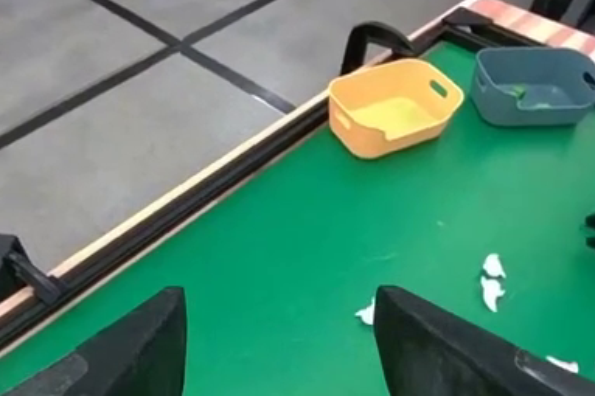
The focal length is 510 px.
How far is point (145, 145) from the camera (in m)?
2.003
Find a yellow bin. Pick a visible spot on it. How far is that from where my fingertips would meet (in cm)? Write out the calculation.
Where the fingertips would meet: pixel (281, 312), depth ≈ 11.0 cm
Yellow bin: pixel (396, 100), depth ≈ 69.8 cm
Forward = object depth − fingertip depth = 69.8 − 11.0 = 58.8 cm
Right of the fingertips ≈ 21.5 cm
Down from the fingertips ≈ -19.2 cm
Total distance = √(forward² + right² + down²) = √(58.8² + 21.5² + (-19.2)²) = 65.5 cm
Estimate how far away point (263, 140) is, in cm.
63.9
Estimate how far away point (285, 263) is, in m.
0.535
